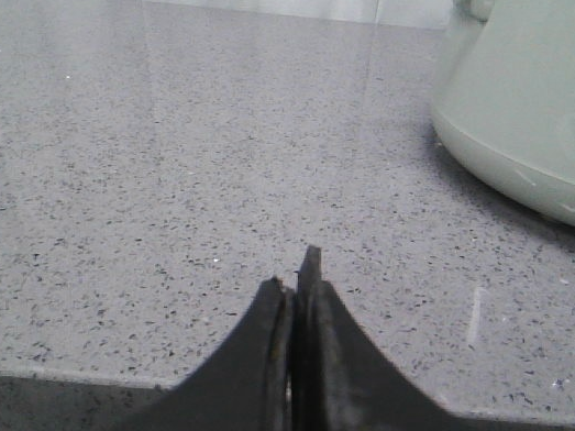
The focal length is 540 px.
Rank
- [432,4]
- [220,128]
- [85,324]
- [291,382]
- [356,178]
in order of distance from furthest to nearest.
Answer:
[432,4] > [220,128] > [356,178] > [85,324] > [291,382]

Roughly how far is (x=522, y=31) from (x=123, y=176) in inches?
8.71

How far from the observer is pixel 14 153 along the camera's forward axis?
0.322 metres

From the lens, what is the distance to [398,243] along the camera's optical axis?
10.45 inches

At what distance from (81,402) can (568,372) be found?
17.2 cm

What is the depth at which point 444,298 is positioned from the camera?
231mm

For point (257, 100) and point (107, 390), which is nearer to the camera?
point (107, 390)

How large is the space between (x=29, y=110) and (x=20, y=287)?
0.664ft

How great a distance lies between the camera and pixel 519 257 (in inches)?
10.30

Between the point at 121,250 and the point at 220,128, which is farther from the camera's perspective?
the point at 220,128

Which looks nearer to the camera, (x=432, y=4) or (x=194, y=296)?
(x=194, y=296)

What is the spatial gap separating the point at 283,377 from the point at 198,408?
3.2 cm

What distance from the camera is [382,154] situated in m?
0.356

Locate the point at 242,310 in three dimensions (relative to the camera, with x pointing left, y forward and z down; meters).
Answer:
(0.018, 0.217, 0.038)

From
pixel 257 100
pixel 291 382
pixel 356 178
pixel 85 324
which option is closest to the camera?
pixel 291 382

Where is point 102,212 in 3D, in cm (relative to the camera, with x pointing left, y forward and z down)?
(9.2, 27.3, -0.2)

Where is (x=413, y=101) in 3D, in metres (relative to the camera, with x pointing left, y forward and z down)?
(-0.109, 0.458, -0.098)

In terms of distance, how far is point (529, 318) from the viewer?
224mm

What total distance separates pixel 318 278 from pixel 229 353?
37 millimetres

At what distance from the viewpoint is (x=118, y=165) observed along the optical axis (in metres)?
0.319

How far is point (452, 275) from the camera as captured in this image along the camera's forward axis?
246 millimetres

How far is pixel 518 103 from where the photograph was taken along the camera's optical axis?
0.261 meters

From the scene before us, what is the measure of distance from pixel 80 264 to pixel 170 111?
0.621ft
